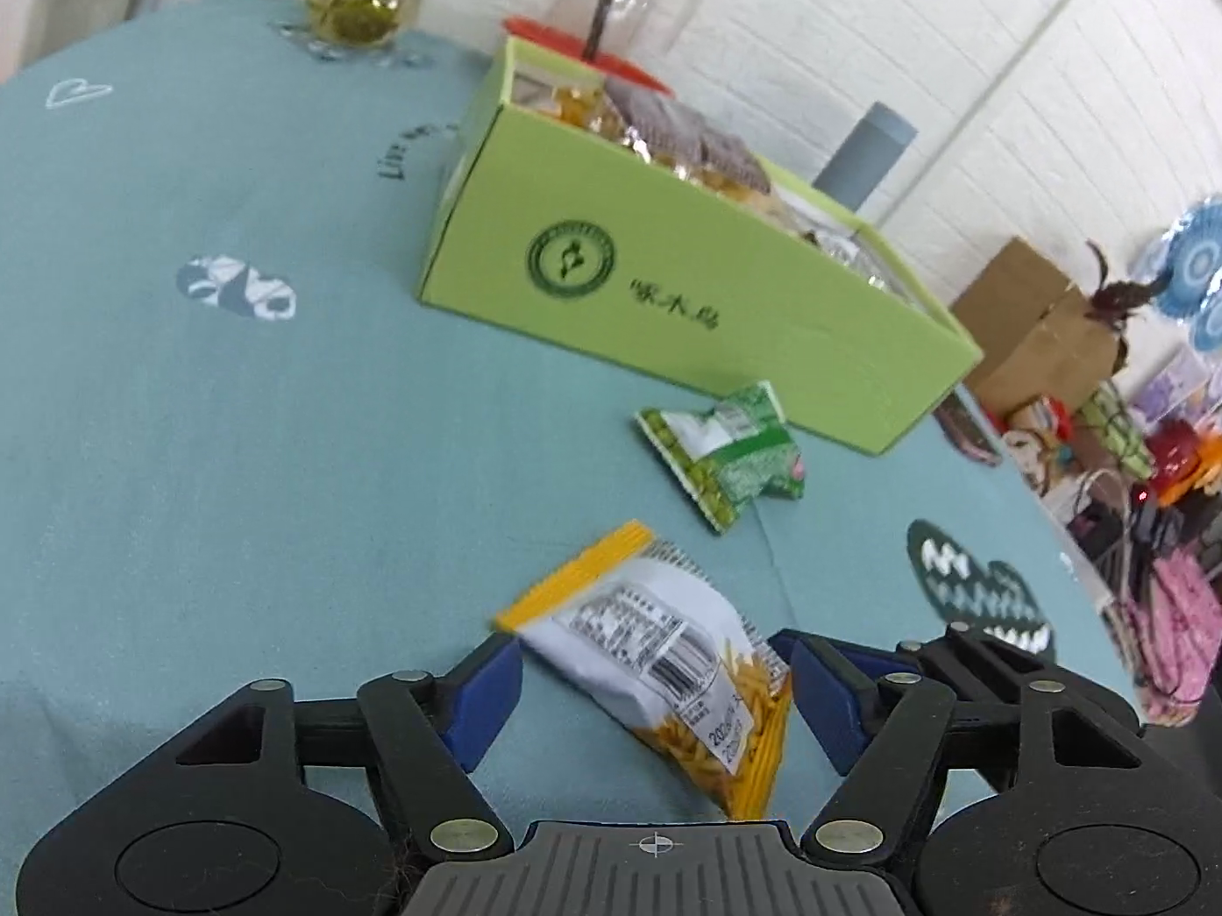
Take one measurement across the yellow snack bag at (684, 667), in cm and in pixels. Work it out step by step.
Actual size ~ 8.2 cm
Opposite edges: (563, 566), (782, 749)
Apparent size = sqrt((782 - 563)**2 + (749 - 566)**2) = 285 px
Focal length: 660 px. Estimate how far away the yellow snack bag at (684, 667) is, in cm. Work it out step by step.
Depth = focal length * actual size / apparent size = 660 * 8.2 / 285 = 19.0 cm
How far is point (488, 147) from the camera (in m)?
0.20
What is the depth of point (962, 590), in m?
0.34
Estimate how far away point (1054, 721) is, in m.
0.08
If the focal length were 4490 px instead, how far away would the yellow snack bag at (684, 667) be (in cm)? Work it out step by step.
Depth = focal length * actual size / apparent size = 4490 * 8.2 / 285 = 129.2 cm
